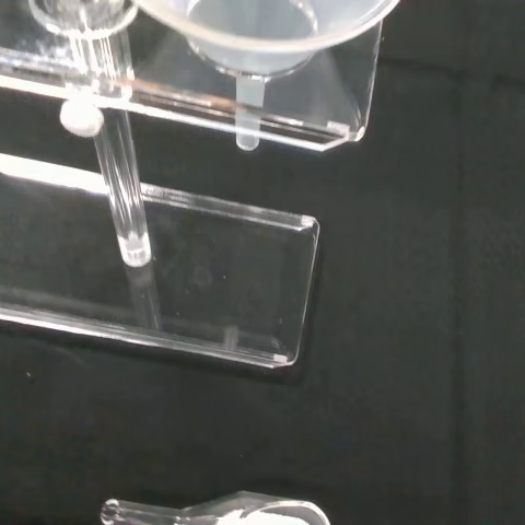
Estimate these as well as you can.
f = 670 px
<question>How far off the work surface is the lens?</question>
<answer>34.3 cm</answer>
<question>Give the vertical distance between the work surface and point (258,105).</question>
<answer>18.4 cm</answer>
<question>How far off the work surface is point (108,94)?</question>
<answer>17.5 cm</answer>
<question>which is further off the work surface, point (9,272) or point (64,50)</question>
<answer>Point (64,50)</answer>
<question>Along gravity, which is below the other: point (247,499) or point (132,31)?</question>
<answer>Point (247,499)</answer>
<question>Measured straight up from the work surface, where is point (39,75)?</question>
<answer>17.6 cm</answer>
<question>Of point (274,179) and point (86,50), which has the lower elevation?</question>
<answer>Point (274,179)</answer>
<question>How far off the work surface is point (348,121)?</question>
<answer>18.6 cm</answer>
